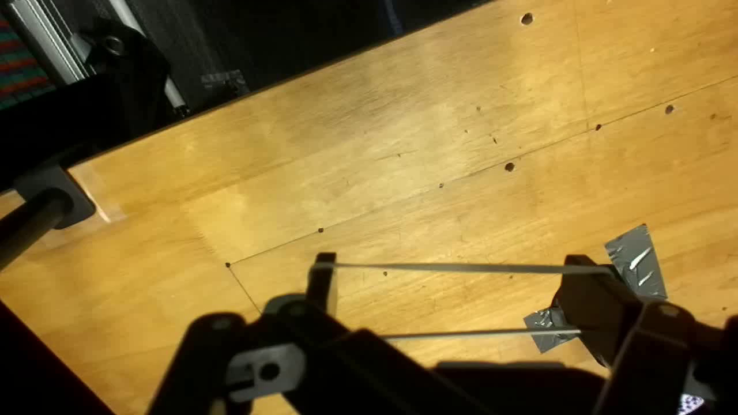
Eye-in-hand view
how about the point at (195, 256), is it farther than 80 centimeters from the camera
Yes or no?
no
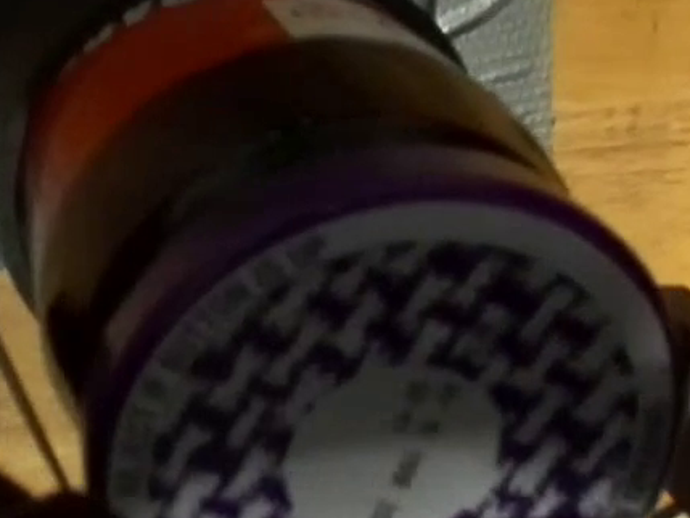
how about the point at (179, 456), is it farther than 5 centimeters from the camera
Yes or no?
yes
